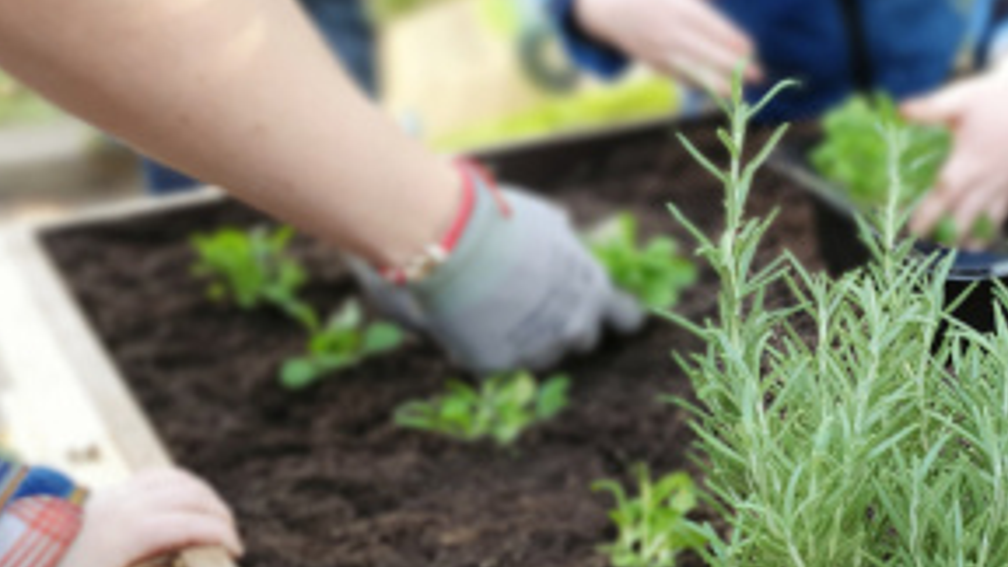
measured distance the gray gardening glove near (509, 288) to the glove cuff near (453, 229)	5.3 centimetres
the glove cuff distance from lens	110.0 centimetres
depth of the gray gardening glove	114.1 centimetres
